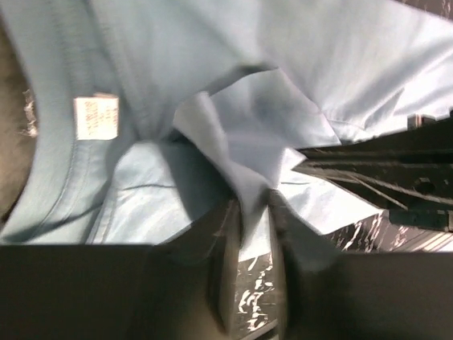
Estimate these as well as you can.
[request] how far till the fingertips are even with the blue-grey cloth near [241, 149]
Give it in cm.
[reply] Approx. 6.9 cm.
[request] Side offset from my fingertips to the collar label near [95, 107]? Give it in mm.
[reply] 86 mm to the left.
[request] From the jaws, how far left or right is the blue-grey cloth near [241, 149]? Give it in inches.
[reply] 0.4 in to the left.
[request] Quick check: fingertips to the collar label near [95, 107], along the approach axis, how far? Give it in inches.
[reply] Approx. 1.7 in.
